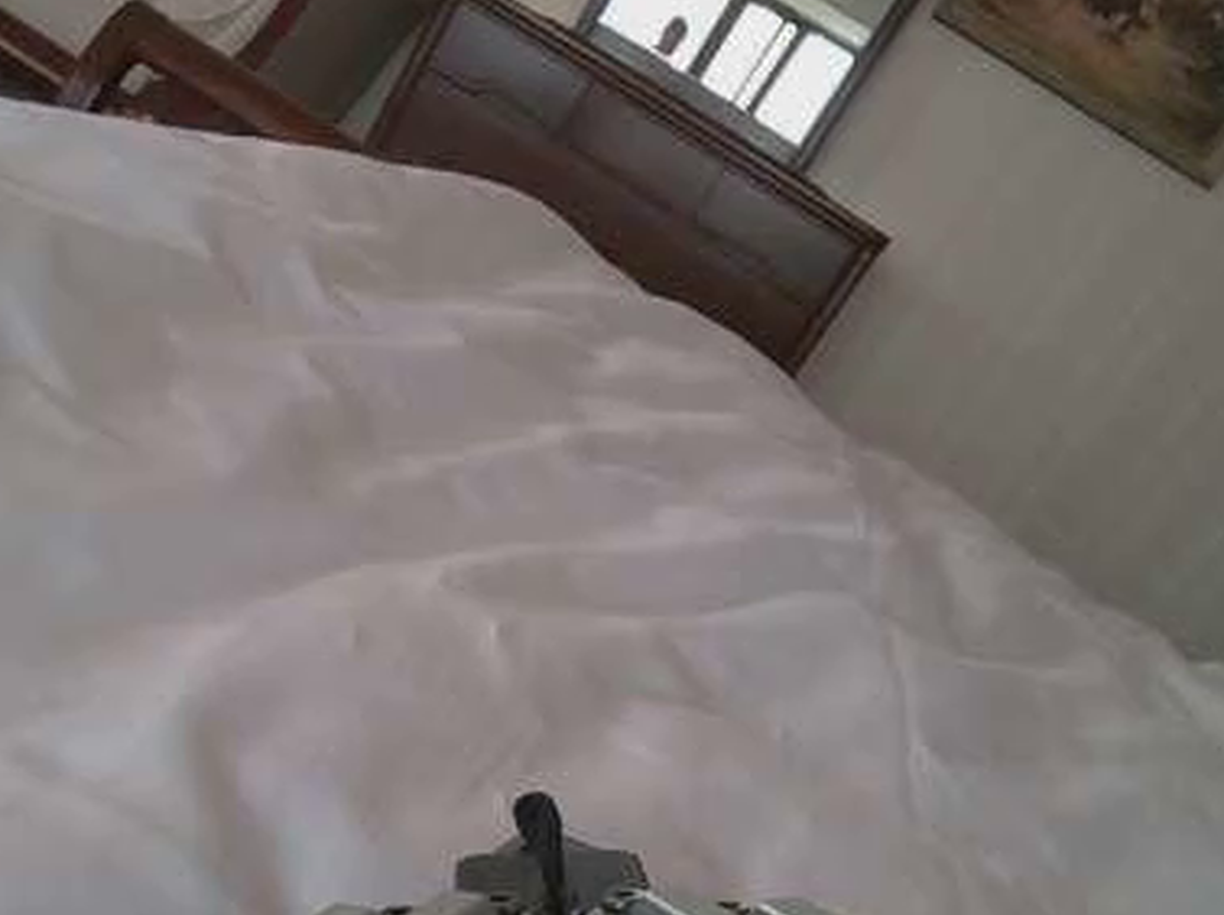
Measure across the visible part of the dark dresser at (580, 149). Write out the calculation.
True size ≈ 112.5 cm
Opposite edges: (414, 58), (847, 296)
Apparent size = √((847 − 414)² + (296 − 58)²) = 494 px
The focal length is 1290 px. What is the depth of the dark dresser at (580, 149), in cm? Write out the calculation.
Depth = focal length × true size ÷ apparent size = 1290 × 112.5 ÷ 494 = 293.8 cm
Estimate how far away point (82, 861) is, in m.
0.205
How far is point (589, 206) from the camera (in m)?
2.942
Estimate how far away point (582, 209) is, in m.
2.945
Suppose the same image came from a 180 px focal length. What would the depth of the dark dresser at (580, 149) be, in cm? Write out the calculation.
Depth = focal length × true size ÷ apparent size = 180 × 112.5 ÷ 494 = 41.0 cm
